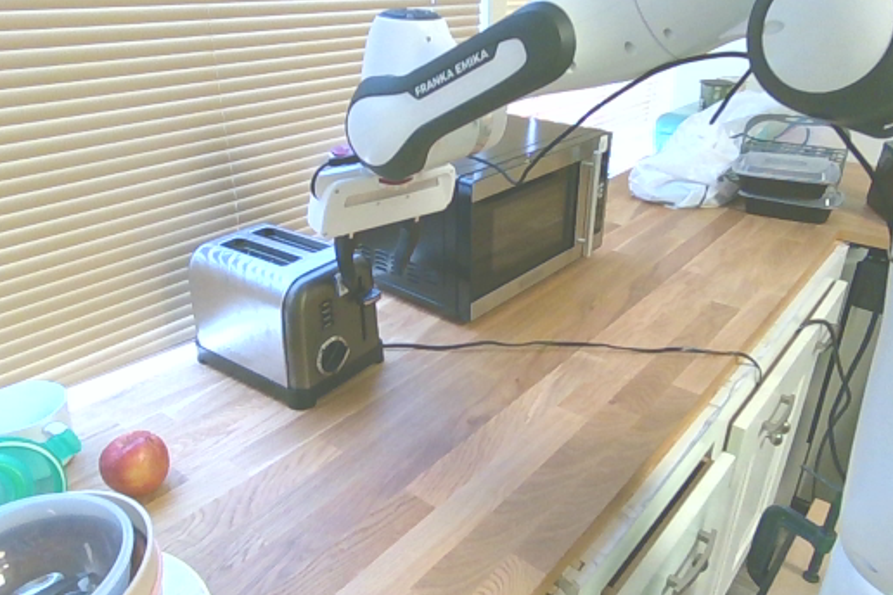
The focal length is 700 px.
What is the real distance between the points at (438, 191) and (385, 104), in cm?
26.9
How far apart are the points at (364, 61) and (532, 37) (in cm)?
27.0
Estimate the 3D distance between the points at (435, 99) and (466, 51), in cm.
5.1
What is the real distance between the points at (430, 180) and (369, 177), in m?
0.098
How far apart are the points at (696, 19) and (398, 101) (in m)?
0.257
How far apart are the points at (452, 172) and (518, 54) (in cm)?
33.8
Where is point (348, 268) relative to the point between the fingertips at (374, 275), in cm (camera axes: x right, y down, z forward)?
-2.7, -0.6, -5.5
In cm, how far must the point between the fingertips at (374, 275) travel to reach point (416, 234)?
8.0
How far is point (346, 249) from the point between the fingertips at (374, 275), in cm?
8.6
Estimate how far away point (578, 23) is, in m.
0.533
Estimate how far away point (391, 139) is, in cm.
64.3
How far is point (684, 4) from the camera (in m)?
0.494
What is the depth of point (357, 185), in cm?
80.8
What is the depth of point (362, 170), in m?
0.816
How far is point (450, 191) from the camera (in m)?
0.910
